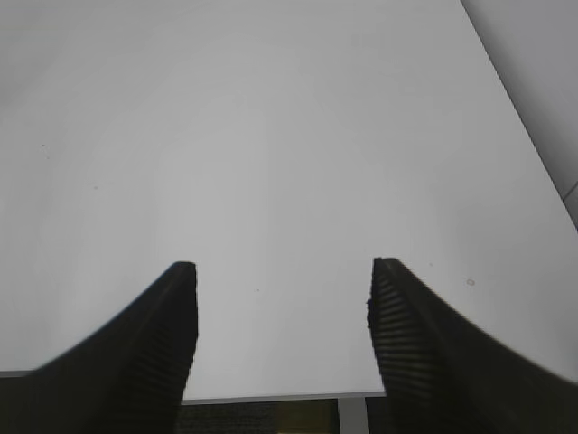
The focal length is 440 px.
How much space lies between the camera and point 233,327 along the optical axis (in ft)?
1.18

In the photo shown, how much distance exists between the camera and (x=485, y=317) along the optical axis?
15.30 inches

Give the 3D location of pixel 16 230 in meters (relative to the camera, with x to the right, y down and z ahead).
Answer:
(-0.235, 0.026, 0.382)

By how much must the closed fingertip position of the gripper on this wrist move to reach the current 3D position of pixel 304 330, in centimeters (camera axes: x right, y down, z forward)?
(1.2, 8.1, 24.3)

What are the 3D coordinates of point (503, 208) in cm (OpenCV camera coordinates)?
(21.8, 0.8, 45.9)

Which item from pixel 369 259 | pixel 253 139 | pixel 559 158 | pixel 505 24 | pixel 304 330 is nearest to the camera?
pixel 304 330

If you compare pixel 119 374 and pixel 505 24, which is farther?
pixel 505 24

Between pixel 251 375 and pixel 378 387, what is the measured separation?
0.10 meters

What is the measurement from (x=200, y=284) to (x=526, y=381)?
331 mm

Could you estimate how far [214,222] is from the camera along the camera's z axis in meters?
0.41

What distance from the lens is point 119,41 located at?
1.728 feet

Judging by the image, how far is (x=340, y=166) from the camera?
1.521 feet

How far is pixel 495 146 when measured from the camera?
506 millimetres

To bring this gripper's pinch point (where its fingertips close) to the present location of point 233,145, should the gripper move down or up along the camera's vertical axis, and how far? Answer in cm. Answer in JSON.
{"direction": "up", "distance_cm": 8.3}

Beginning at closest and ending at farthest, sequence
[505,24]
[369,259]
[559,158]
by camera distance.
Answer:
[369,259] → [559,158] → [505,24]

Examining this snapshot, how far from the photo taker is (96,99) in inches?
18.64

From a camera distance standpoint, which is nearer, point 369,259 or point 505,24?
point 369,259

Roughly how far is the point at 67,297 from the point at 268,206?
0.19 metres

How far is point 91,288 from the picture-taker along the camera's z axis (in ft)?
1.19

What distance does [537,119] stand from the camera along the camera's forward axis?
1.823 ft

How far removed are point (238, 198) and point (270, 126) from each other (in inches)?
4.00

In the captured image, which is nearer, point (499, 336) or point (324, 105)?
point (499, 336)

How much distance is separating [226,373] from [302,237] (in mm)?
136

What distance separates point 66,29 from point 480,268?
525mm

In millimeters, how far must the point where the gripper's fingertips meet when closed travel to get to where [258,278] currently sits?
268

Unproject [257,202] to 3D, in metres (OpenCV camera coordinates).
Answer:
(-0.032, 0.003, 0.427)

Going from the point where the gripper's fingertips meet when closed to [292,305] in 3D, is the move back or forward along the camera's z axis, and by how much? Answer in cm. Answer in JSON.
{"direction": "forward", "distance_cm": 25.4}
